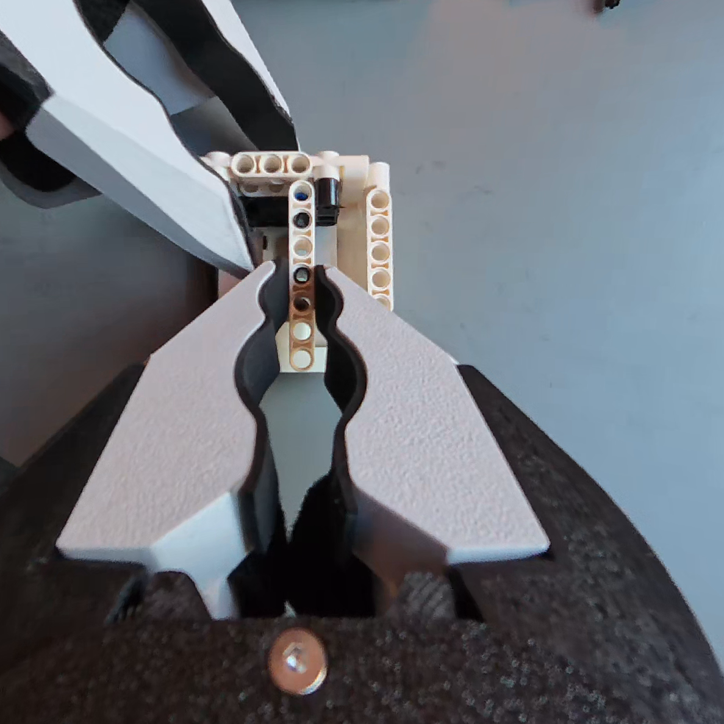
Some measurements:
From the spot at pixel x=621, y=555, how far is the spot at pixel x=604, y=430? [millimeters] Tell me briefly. Best guess: 118 millimeters.
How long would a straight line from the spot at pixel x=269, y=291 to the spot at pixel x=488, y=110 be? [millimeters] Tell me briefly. ~112 millimeters
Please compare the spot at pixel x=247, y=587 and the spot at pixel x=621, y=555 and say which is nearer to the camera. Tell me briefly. The spot at pixel x=621, y=555 is closer to the camera.
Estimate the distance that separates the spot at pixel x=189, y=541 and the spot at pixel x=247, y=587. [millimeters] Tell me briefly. They're about 115 millimeters apart.
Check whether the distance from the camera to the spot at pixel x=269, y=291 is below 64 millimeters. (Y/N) N
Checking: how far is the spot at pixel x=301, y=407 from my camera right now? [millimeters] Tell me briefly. It's 169 millimeters away.
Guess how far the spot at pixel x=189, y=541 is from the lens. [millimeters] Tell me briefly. The depth is 65 millimeters.
